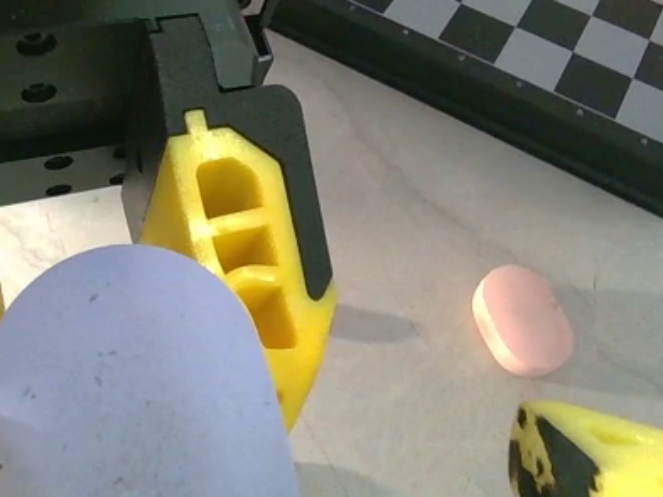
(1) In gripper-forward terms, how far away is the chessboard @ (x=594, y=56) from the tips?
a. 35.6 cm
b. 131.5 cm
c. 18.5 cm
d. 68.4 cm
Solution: a.
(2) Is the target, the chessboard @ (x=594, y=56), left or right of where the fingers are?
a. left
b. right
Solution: b.
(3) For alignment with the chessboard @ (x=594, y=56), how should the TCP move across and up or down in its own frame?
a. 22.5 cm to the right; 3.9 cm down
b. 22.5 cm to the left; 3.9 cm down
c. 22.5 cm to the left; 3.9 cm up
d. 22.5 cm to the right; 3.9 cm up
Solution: a.
